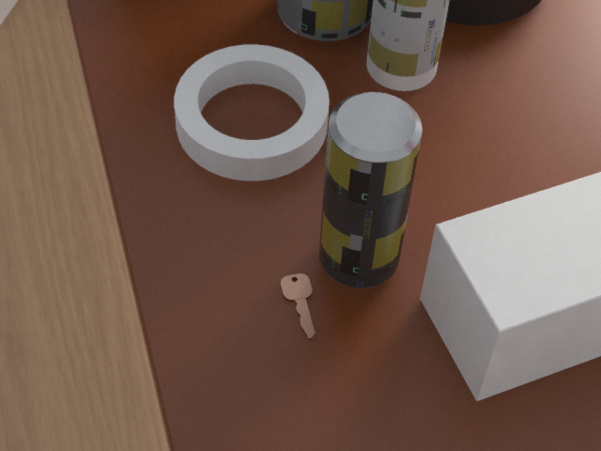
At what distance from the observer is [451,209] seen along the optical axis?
0.772 meters

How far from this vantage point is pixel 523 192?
2.568 ft

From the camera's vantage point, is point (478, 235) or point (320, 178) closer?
point (478, 235)

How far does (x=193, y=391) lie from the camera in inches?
26.87

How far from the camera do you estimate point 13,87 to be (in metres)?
2.075

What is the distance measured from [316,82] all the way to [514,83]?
153mm

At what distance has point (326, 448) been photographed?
26.09 inches

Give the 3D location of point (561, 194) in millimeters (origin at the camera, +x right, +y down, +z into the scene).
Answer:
(156, -18, 678)

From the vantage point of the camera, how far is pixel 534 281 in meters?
0.640

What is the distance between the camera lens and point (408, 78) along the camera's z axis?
0.826 meters

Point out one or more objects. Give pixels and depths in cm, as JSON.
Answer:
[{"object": "key", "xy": [300, 297], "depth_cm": 72.2}]

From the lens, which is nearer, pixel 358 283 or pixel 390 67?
pixel 358 283

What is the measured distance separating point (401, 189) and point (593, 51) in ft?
0.964

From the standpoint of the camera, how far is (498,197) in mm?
779

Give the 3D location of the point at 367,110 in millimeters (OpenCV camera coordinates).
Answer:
(38, -65, 643)

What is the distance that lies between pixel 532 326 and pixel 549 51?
30.9 centimetres

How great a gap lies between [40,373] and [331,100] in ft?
3.404

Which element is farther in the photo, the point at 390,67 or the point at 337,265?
the point at 390,67
